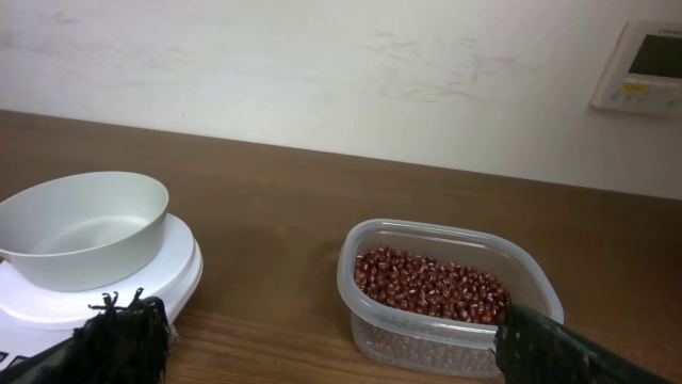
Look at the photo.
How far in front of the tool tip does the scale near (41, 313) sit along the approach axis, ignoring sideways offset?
111 mm
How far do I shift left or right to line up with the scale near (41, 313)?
left 210 mm
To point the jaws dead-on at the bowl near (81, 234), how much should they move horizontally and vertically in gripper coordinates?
left 232 mm, down 92 mm
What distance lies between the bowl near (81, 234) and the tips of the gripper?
314 mm
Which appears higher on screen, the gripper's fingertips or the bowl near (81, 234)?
the bowl near (81, 234)
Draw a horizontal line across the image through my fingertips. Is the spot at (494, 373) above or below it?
below
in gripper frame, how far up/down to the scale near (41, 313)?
down 107 mm
